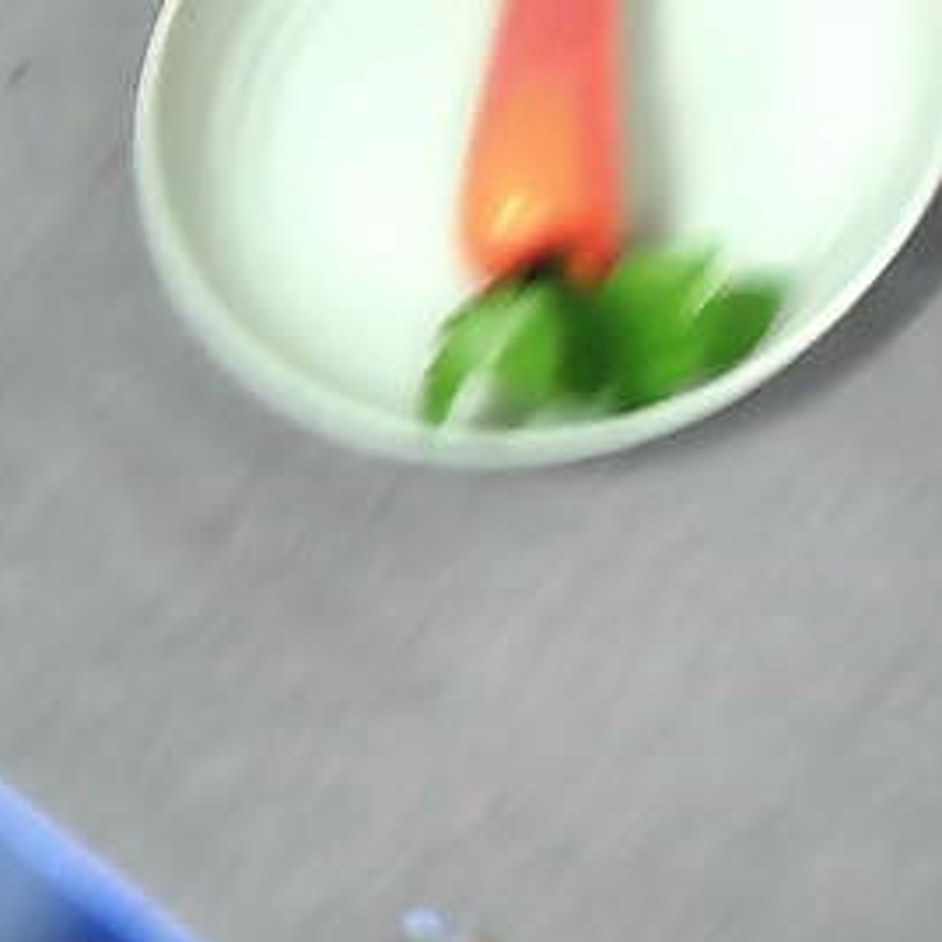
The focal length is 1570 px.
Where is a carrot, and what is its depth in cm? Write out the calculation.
Position in the image: (544, 190)
Endpoints: (492, 57), (621, 57)
Apparent size = 621 - 492 = 129 px
Physical size ≈ 3.1 cm
Depth = focal length × physical size / apparent size = 1570 × 3.1 / 129 = 37.7 cm
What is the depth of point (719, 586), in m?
0.361
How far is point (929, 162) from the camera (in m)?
0.357
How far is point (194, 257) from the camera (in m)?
0.402
